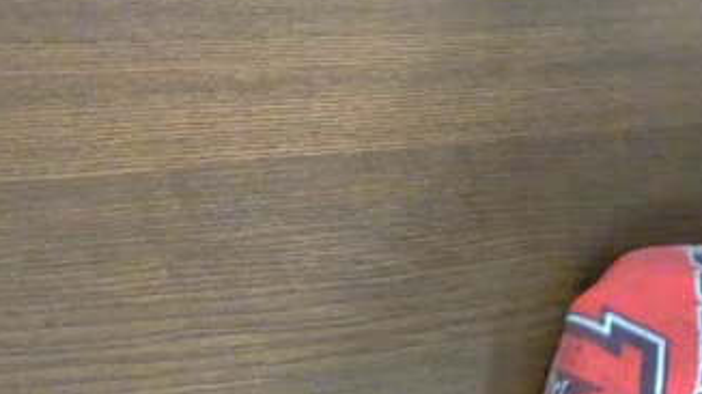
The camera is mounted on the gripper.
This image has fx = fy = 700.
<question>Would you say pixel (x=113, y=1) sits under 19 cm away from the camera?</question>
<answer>no</answer>
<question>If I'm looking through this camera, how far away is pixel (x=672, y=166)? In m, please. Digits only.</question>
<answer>0.383</answer>
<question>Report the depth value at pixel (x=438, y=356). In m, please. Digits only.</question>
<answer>0.343</answer>
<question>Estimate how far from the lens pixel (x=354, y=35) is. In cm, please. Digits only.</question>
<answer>36.3</answer>
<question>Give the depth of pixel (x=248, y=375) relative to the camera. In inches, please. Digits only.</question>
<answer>12.8</answer>
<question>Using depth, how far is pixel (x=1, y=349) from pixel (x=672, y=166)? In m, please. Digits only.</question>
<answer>0.351</answer>
